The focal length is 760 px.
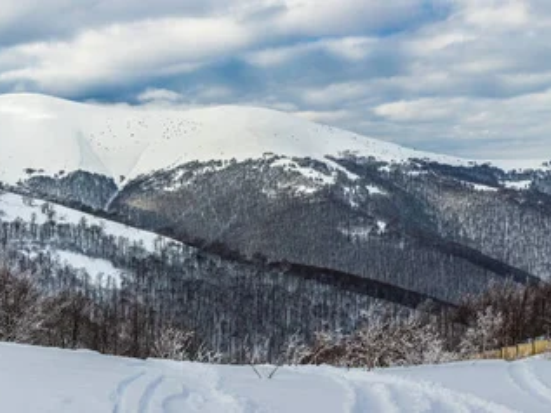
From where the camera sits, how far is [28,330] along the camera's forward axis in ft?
145

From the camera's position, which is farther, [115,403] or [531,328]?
[531,328]

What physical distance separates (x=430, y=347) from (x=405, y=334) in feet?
5.62

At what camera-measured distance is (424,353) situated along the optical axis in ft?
116

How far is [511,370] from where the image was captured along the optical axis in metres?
16.8

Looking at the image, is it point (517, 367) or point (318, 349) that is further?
point (318, 349)

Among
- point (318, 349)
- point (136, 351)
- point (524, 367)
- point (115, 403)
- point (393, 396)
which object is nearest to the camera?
point (115, 403)

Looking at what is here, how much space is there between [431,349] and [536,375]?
21143 millimetres

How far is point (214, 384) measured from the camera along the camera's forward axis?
13793mm

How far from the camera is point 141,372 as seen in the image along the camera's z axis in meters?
14.6

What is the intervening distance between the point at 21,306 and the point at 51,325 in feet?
40.7

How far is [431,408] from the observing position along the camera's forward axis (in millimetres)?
12337

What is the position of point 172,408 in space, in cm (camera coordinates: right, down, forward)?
(-150, 298, 1131)

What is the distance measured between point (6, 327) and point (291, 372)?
1298 inches

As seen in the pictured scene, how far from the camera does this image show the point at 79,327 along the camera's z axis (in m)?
73.2

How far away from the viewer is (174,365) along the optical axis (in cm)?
1660

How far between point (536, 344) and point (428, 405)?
28001 mm

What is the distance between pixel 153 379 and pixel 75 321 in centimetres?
5824

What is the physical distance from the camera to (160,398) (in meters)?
11.9

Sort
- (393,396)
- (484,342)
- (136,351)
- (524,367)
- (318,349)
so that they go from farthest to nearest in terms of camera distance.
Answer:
(136,351), (484,342), (318,349), (524,367), (393,396)

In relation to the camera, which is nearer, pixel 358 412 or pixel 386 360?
pixel 358 412

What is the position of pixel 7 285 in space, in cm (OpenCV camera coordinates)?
(-1756, 520, 5110)

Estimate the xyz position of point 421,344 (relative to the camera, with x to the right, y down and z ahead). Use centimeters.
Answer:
(744, 703, 3845)
